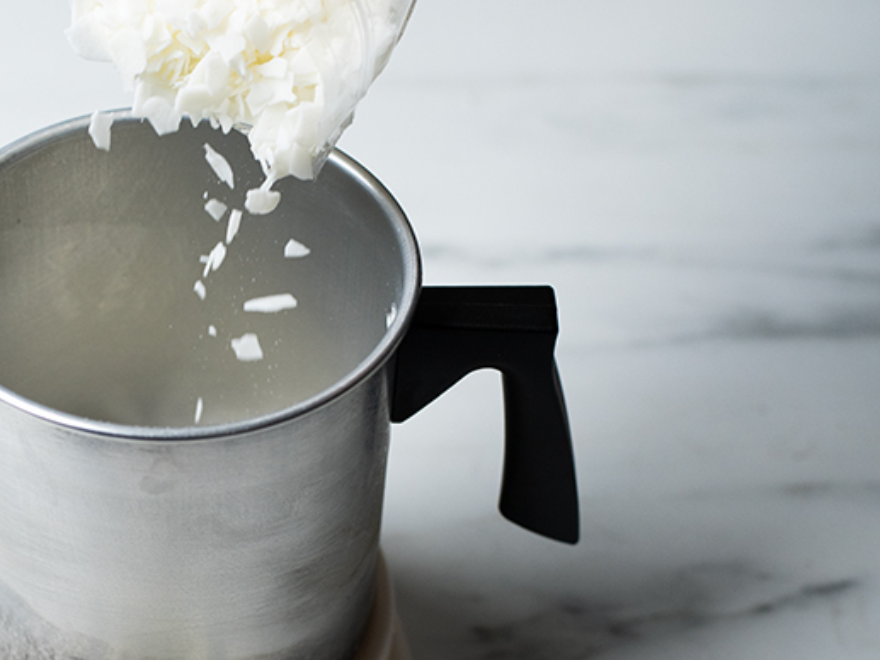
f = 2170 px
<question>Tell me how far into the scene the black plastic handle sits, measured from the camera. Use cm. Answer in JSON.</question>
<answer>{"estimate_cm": 55}</answer>
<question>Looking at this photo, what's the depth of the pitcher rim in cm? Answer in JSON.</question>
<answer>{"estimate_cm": 48}</answer>
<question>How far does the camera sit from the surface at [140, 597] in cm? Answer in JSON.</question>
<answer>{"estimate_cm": 52}</answer>
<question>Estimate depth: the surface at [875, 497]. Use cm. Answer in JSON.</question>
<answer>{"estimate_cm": 65}</answer>
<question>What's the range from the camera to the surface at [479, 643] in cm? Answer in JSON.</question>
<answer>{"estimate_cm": 62}</answer>
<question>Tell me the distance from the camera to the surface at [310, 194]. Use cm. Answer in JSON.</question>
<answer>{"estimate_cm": 58}</answer>
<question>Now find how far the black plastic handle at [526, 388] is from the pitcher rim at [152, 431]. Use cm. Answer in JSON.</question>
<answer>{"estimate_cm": 12}</answer>
